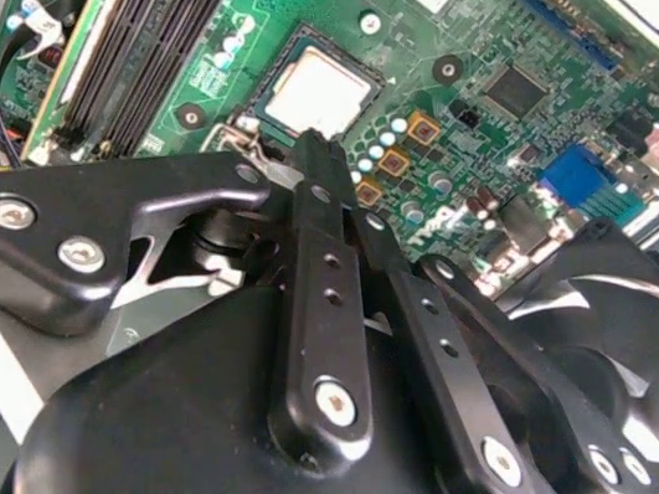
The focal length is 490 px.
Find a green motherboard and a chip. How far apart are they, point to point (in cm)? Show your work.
Green motherboard: pixel (356, 22), depth ≈ 18.8 cm
Chip: pixel (513, 89), depth ≈ 19.8 cm
Offset in the image plane ≈ 6.9 cm
Depth offset = 19.8 - 18.8 = 1.0 cm
Total distance = √(offset in the image plane² + depth offset²) = √(6.9² + 1.0²) = 7.0 cm
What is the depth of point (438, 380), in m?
0.076
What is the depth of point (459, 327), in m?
0.108
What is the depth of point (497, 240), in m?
0.239
